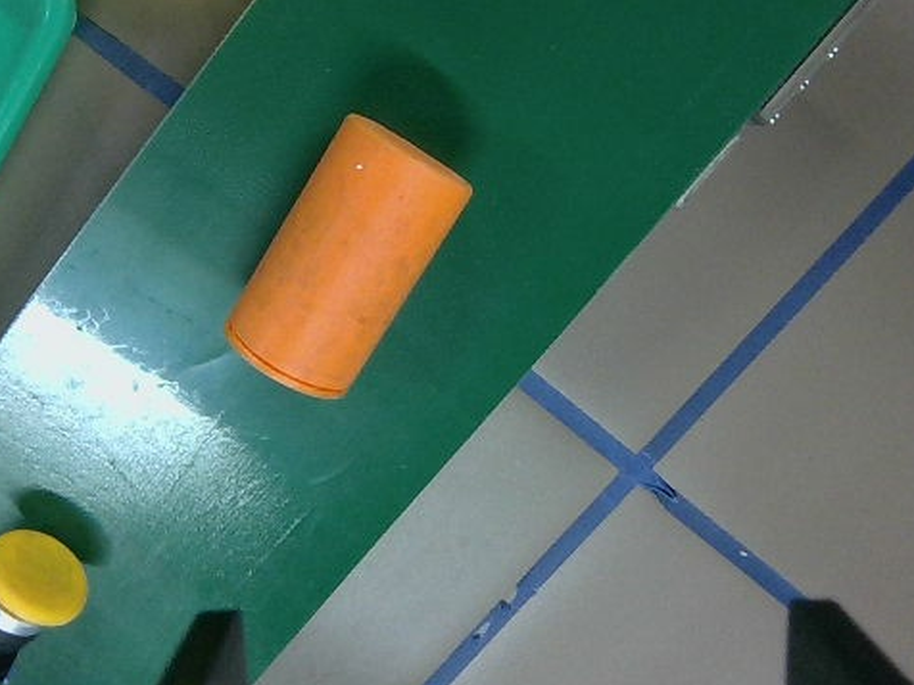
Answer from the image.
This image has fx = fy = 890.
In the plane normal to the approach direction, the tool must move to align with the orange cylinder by 35 mm to the left and 70 mm up.
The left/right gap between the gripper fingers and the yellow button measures 158 mm to the left.
